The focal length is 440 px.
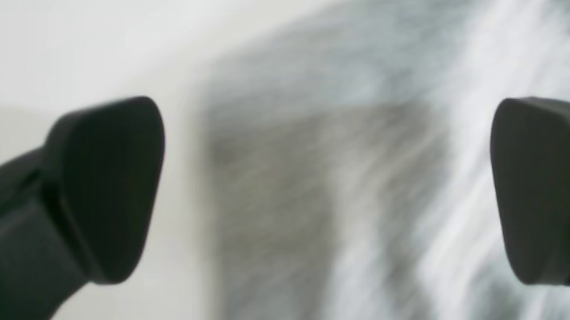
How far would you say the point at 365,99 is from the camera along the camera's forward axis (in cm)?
14.4

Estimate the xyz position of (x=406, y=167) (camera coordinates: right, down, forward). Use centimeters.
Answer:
(4.1, 0.3, 14.3)

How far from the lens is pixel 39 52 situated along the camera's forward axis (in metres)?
0.14

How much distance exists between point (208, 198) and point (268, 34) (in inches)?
2.24

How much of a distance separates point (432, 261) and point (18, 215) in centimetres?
11.9

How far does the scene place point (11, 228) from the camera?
7.0 cm

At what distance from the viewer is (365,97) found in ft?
0.47

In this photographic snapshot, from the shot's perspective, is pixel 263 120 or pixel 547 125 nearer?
pixel 547 125

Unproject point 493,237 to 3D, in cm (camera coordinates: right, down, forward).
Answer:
(7.2, 2.7, 14.5)

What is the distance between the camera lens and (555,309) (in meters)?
0.15

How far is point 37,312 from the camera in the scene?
7.6 cm

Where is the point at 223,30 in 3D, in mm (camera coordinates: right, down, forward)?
(-19, -42, 146)

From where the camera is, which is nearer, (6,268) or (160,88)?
(6,268)

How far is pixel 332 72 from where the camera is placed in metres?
0.14

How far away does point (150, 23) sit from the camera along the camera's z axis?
146 mm

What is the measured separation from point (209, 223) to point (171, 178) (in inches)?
0.73

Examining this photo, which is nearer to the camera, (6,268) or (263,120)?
(6,268)

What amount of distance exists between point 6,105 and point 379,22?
12.0 cm

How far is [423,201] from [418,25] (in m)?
0.06

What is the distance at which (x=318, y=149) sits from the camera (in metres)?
0.14

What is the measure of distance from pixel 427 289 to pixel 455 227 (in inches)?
0.90
